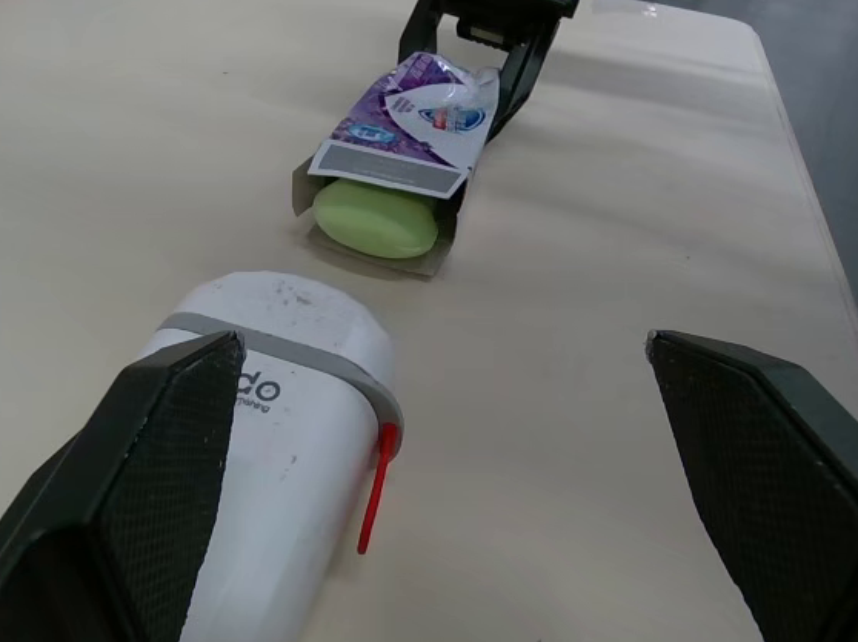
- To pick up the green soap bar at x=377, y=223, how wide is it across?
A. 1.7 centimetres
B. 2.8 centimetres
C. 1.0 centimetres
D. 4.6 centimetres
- B
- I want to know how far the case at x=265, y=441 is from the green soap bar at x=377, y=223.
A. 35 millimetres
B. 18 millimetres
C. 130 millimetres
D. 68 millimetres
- C
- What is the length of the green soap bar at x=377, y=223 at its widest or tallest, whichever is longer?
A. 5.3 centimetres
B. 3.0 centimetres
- A
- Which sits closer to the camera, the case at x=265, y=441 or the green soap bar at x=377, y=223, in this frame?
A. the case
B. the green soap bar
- A
